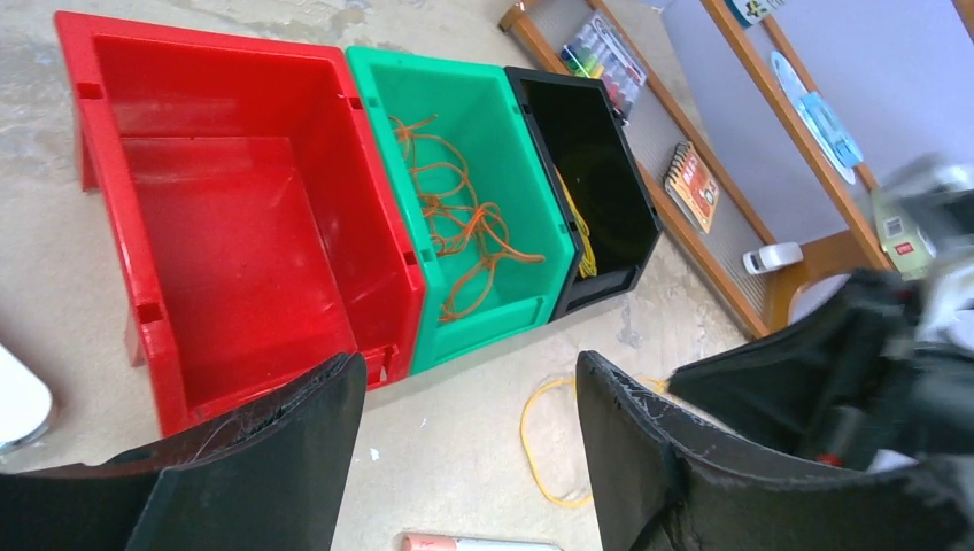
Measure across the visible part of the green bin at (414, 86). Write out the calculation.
Real span: about 18.0 cm
Edge pixels: (441, 60), (498, 339)
Apparent span = sqrt((498 - 441)^2 + (339 - 60)^2) = 285 px
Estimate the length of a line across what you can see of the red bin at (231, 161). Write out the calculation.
Real span: about 12.1 cm
Edge pixels: (112, 230), (377, 153)
Apparent span = sqrt((377 - 112)^2 + (230 - 153)^2) = 276 px
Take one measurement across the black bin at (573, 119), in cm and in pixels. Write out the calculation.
Real span: about 18.2 cm
Edge pixels: (570, 76), (610, 296)
Apparent span = sqrt((610 - 570)^2 + (296 - 76)^2) = 224 px
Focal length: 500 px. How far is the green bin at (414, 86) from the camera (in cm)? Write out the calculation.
Distance = focal length * real span / apparent span = 500 * 18.0 / 285 = 31.6 cm
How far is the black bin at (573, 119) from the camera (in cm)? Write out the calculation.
Distance = focal length * real span / apparent span = 500 * 18.2 / 224 = 40.6 cm
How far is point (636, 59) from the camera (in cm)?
58.6
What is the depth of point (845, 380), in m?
0.229
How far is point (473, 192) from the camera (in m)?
0.370
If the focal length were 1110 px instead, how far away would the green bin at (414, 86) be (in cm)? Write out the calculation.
Distance = focal length * real span / apparent span = 1110 * 18.0 / 285 = 70.1 cm
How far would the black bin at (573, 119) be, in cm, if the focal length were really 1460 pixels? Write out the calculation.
Distance = focal length * real span / apparent span = 1460 * 18.2 / 224 = 118.6 cm
